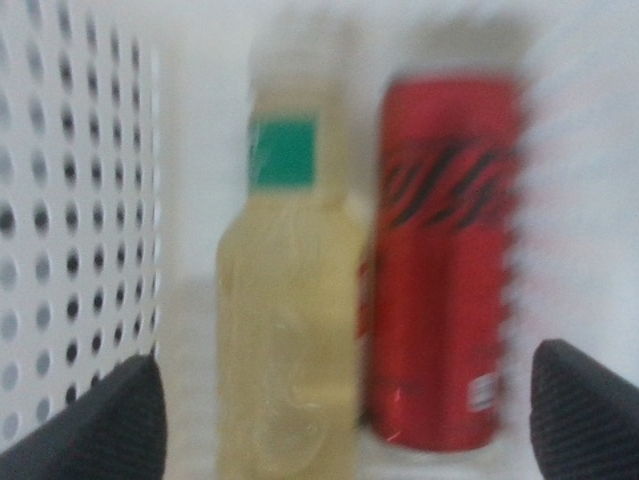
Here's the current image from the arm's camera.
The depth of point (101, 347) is 21.6 centimetres.
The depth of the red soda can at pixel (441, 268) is 22.2 centimetres.
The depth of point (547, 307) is 27.8 centimetres.
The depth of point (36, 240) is 17.9 centimetres.
